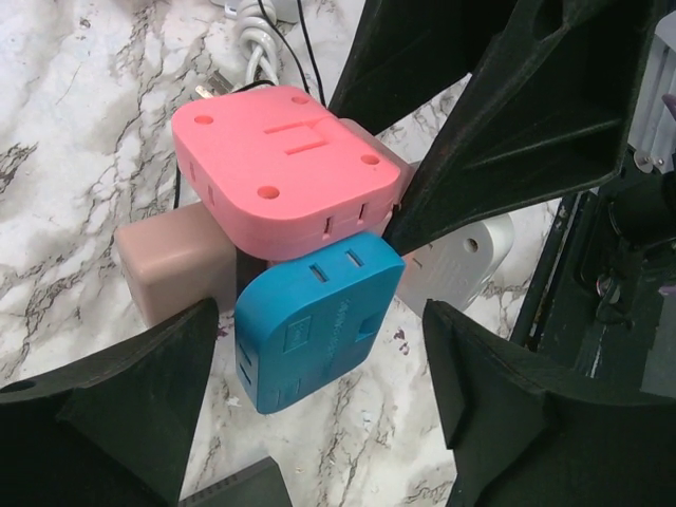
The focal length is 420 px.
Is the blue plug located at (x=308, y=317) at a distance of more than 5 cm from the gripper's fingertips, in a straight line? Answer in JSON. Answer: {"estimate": false}
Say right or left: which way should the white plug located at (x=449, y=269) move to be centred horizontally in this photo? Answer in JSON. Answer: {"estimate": "left"}
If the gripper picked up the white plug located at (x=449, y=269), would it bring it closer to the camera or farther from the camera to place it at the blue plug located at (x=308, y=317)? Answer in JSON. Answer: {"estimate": "closer"}
